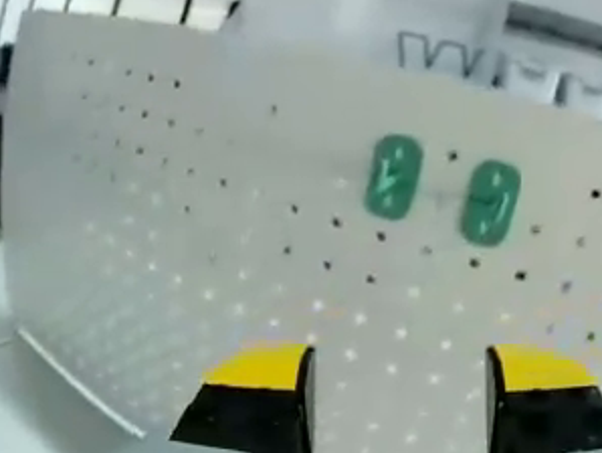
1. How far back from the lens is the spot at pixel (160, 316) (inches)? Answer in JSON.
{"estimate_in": 12.3}
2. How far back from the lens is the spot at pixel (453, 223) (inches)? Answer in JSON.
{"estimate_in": 8.2}
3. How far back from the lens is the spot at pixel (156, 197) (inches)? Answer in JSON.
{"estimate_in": 11.4}
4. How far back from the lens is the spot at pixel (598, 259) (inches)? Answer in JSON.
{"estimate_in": 7.1}
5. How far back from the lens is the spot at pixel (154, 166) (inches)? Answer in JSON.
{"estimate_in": 11.2}
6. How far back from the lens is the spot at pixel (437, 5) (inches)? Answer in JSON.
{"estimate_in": 89.8}
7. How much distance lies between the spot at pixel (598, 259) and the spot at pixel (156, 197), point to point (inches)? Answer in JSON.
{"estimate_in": 10.9}
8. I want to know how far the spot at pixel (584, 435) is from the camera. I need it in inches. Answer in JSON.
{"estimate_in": 2.4}
